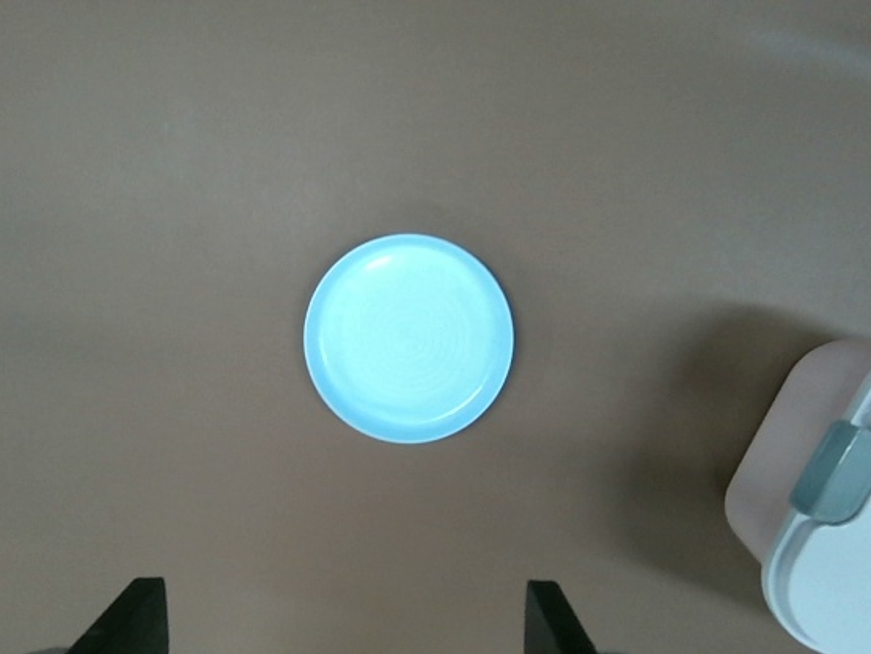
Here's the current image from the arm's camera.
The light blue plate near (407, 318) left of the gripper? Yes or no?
No.

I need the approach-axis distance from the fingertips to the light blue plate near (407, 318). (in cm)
39.3

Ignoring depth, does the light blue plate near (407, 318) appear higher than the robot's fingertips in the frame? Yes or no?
Yes.

